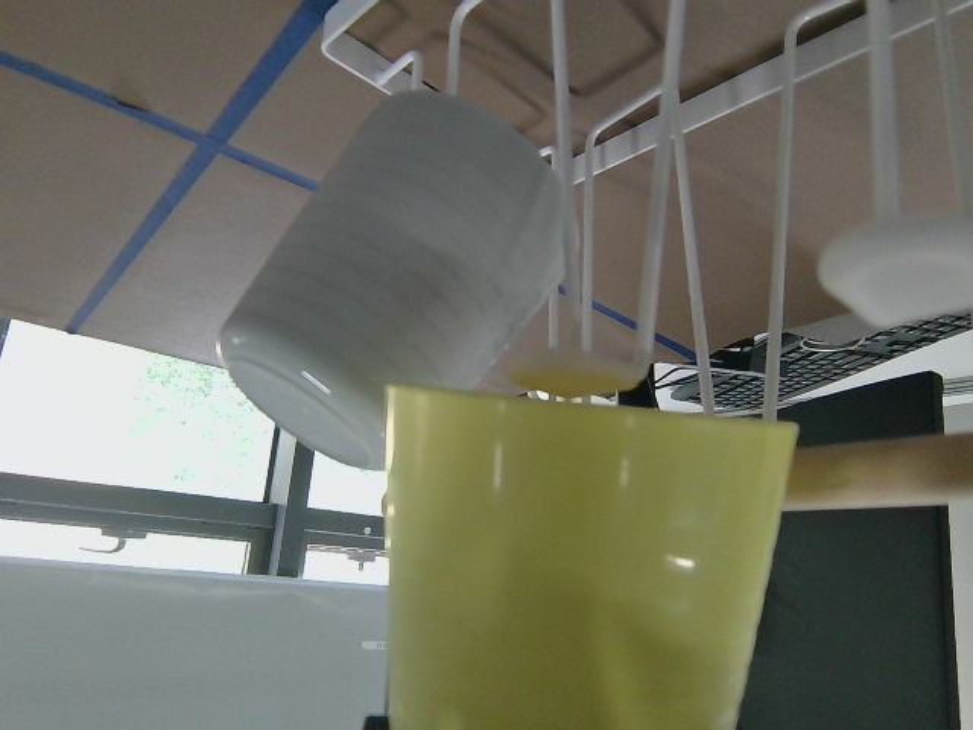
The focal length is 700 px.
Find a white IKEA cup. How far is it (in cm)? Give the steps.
Pixel: (420, 257)
Edges: (295, 434), (514, 129)
Apparent size = √((514 - 295)² + (434 - 129)²) = 375 px
Physical size ≈ 9.7 cm
Distance from the camera = focal length · physical size / apparent size = 700 · 9.7 / 375 = 18.1 cm
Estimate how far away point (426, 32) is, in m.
0.263
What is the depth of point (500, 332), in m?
0.186
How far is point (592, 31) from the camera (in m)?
0.257
